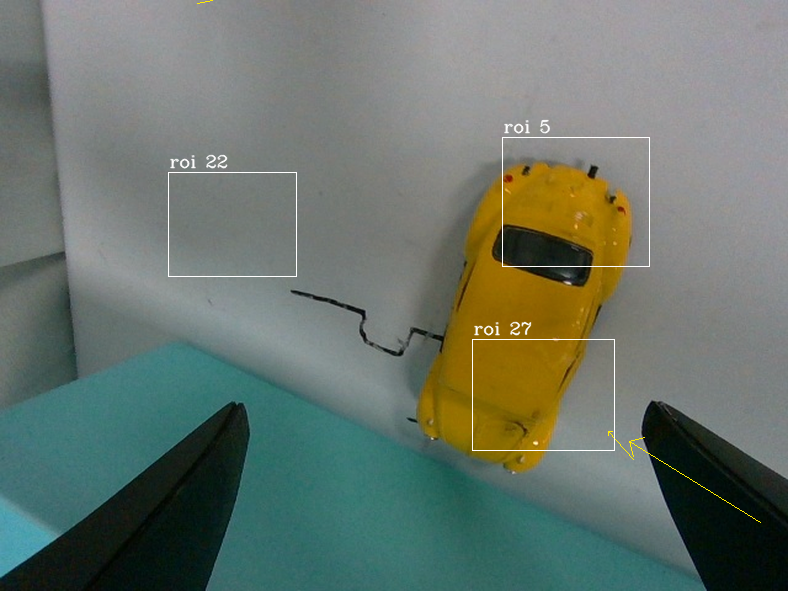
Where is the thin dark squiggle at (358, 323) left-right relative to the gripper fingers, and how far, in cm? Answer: 2.2 cm left
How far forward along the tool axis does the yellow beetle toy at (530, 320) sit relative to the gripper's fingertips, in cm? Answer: about 3.5 cm
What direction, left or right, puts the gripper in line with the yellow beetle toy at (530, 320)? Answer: right
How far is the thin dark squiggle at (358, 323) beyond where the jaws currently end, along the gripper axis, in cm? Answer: about 8.6 cm
